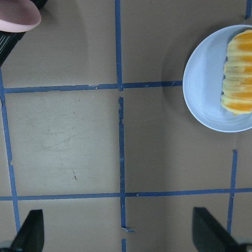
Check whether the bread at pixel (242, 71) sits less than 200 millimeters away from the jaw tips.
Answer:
no
